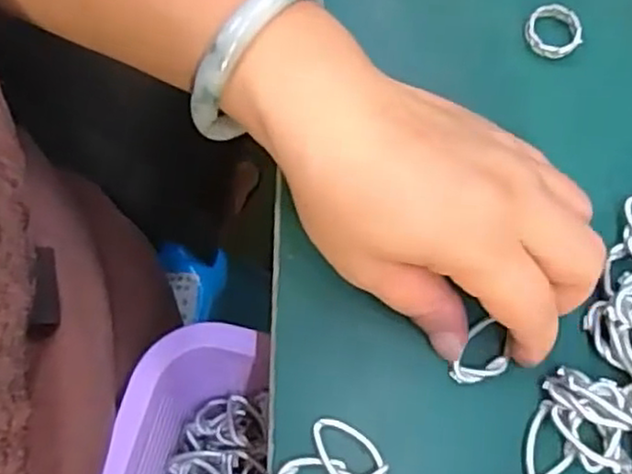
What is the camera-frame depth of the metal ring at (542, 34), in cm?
31.1
